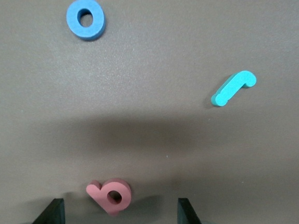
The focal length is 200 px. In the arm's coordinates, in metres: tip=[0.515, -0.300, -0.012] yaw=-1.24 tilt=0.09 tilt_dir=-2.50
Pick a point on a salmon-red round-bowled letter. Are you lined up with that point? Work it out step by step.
Salmon-red round-bowled letter: at (110, 196)
Where the gripper would land: (121, 203)
Error right in the picture ≈ -0.008 m
Error up in the picture ≈ 0.009 m
Picture right, in the arm's axes = (cos(yaw), sin(yaw)) = (cos(-1.24), sin(-1.24)) = (0.325, -0.946)
Picture up, in the arm's axes = (-sin(yaw), cos(yaw)) = (0.946, 0.325)
Move = error right · picture right + error up · picture up = -0.008 · (0.325, -0.946) + 0.009 · (0.946, 0.325) = (0.006, 0.010) m
Goal = tip + move = (0.515, -0.300) + (0.006, 0.010) = (0.521, -0.290) m
Distance to move = √(0.006² + 0.010²) = 0.012 m
Lined up (within 0.02 m)? 0.012 < 0.02, so yes
